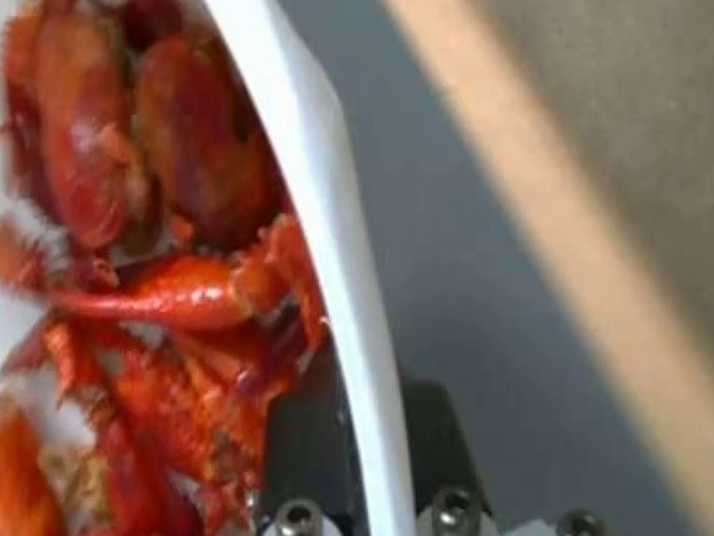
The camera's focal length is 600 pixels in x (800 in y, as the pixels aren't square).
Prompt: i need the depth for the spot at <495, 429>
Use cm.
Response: 23 centimetres

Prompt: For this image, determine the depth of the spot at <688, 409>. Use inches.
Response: 8 inches

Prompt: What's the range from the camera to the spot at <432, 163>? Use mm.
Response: 250 millimetres

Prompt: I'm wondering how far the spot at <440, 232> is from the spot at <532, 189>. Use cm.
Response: 4 centimetres

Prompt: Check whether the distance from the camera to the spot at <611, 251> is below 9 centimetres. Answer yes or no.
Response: No

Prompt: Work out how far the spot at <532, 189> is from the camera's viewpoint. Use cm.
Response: 22 centimetres

